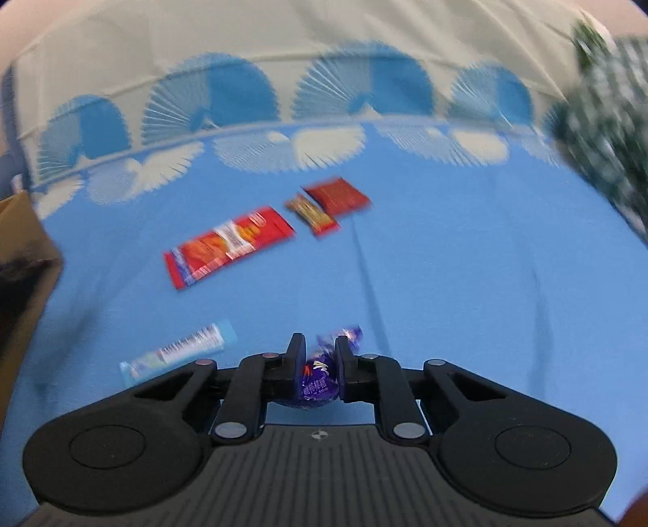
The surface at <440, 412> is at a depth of 72 mm.
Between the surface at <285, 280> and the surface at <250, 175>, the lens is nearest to the surface at <285, 280>.
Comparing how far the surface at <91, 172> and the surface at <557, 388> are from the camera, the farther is the surface at <91, 172>.
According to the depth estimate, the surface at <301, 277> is 280 mm from the camera.
